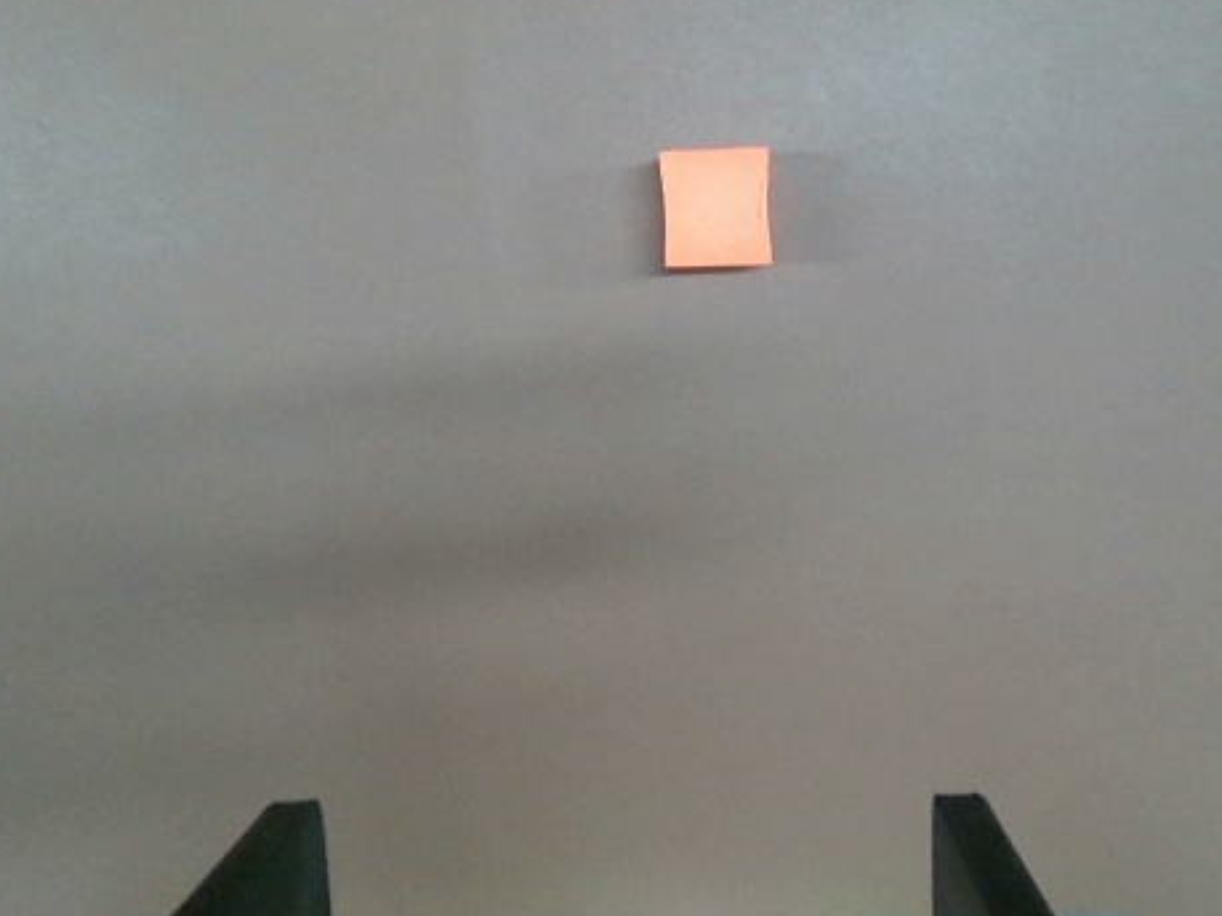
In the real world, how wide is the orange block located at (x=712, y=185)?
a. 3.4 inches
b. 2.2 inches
b
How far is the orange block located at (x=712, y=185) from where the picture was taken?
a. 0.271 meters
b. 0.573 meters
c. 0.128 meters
b
